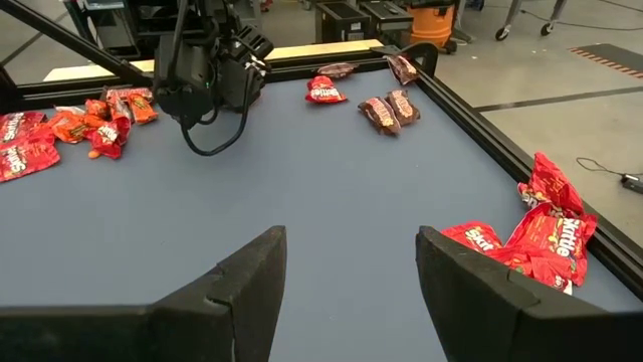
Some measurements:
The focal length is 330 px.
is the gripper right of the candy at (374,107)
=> No
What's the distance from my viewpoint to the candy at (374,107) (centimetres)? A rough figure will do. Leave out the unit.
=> 52
